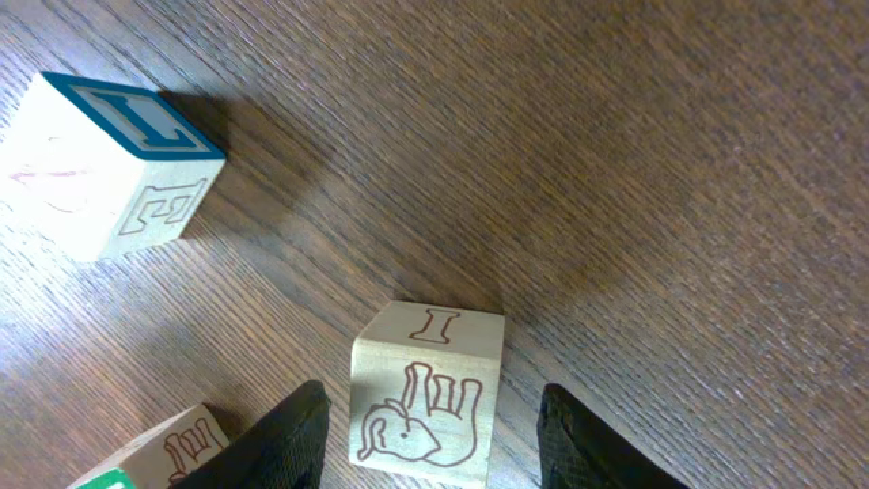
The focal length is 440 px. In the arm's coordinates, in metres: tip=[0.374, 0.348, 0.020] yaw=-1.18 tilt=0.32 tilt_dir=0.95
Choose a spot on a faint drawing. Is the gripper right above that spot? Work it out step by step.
Faint drawing: pixel (399, 421)
Going straight down, the gripper lands at: (429, 405)
Gap right in the picture ≈ -0.006 m
Gap up in the picture ≈ -0.001 m
Picture right, in the arm's axes = (cos(yaw), sin(yaw)) = (cos(-1.18), sin(-1.18)) = (0.381, -0.925)
Picture up, in the arm's axes = (-sin(yaw), cos(yaw)) = (0.925, 0.381)
Move = gap right * picture right + gap up * picture up = -0.006 * (0.381, -0.925) + (-0.001) * (0.925, 0.381) = (-0.003, 0.005) m
New position = tip + move = (0.374, 0.348) + (-0.003, 0.005) = (0.371, 0.353) m
Length of the move = sqrt((-0.003)^2 + 0.005^2) = 0.006 m
Lined up (within 0.02 m)? 0.006 < 0.02, so yes
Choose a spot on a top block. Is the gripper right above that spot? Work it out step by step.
Top block: pixel (110, 165)
Going straight down, the gripper lands at: (429, 405)
Gap right in the picture ≈ -0.069 m
Gap up in the picture ≈ 0.051 m
Picture right, in the arm's axes = (cos(yaw), sin(yaw)) = (cos(-1.18), sin(-1.18)) = (0.381, -0.925)
Picture up, in the arm's axes = (-sin(yaw), cos(yaw)) = (0.925, 0.381)
Move = gap right * picture right + gap up * picture up = -0.069 * (0.381, -0.925) + 0.051 * (0.925, 0.381) = (0.021, 0.083) m
New position = tip + move = (0.374, 0.348) + (0.021, 0.083) = (0.395, 0.431) m
Length of the move = sqrt(0.021^2 + 0.083^2) = 0.086 m
Lined up (within 0.02 m)? 0.086 >= 0.02, so no
